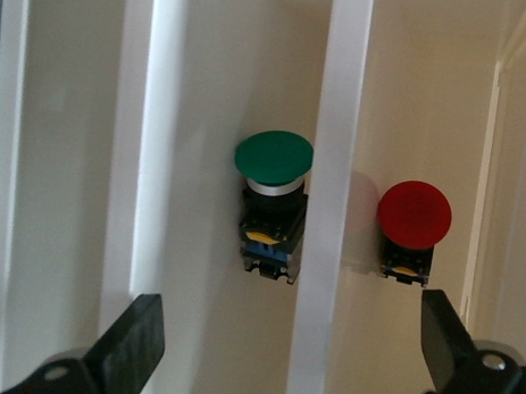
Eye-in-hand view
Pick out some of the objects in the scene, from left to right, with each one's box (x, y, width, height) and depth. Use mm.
- green push button: [235, 131, 79, 55], 208 mm
- red push button: [377, 181, 75, 69], 231 mm

